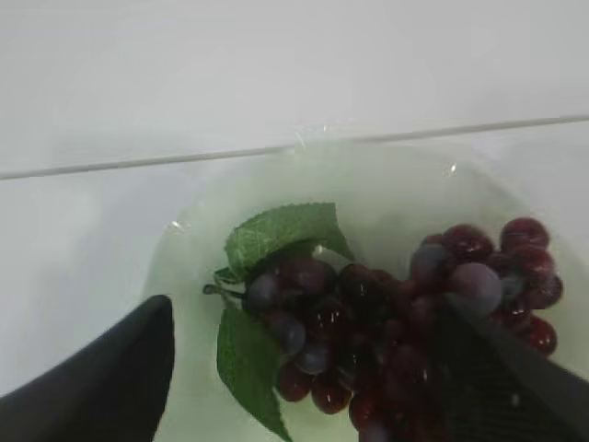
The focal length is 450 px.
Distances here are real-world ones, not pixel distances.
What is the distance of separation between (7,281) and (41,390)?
22.6cm

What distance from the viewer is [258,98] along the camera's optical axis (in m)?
0.314

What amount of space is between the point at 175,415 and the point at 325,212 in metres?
0.130

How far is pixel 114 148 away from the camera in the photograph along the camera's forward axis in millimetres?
298

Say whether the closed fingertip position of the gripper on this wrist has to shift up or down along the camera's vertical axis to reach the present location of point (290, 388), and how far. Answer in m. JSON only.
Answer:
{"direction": "down", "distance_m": 0.049}

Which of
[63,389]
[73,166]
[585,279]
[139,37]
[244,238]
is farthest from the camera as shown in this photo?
[139,37]

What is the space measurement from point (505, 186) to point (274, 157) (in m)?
0.146

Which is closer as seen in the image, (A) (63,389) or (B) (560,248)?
(A) (63,389)

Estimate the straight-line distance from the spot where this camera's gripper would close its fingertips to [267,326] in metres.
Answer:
0.070

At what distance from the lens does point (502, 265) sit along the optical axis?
18.4 centimetres

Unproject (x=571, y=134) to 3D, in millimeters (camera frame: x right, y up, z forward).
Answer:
(182, 47, 300)

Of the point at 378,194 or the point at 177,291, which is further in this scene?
the point at 378,194

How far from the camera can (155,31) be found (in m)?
0.339

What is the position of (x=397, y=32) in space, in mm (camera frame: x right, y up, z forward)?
(76, 128, 337)

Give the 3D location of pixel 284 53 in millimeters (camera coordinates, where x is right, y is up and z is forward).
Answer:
(-7, 111, 330)

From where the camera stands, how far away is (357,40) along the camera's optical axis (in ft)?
1.098

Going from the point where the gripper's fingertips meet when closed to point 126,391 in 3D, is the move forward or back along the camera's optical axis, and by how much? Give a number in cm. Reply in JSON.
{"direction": "back", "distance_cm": 3.1}

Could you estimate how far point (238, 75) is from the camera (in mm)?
323

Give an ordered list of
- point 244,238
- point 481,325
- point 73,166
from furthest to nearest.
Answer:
1. point 73,166
2. point 244,238
3. point 481,325

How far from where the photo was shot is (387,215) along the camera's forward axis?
10.13 inches

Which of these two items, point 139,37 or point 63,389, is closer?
point 63,389

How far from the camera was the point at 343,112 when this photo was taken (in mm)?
309

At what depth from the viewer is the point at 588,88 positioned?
31.5cm

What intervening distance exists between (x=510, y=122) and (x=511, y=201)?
2.42 inches

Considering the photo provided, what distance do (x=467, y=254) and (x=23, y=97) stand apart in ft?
0.992

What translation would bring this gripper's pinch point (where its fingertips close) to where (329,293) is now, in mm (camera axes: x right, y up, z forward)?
(13, -7, 78)

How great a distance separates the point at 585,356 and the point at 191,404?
21.0cm
